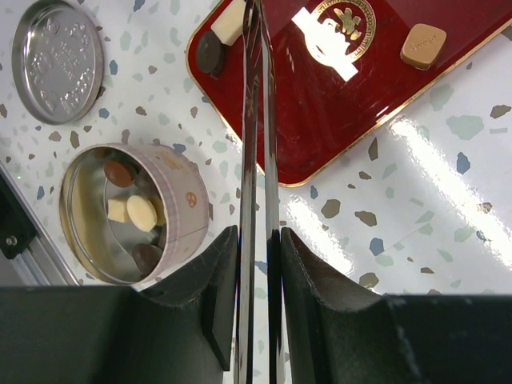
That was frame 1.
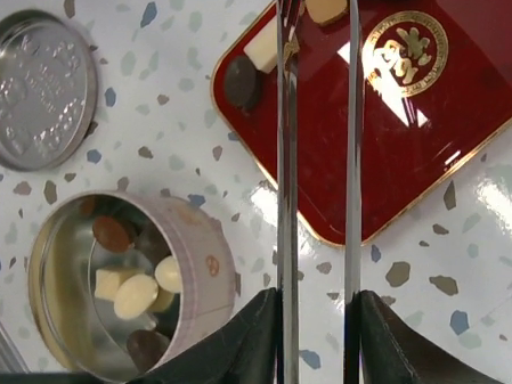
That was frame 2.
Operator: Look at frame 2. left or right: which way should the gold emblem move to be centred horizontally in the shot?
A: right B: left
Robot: B
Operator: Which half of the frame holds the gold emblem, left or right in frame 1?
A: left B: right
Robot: B
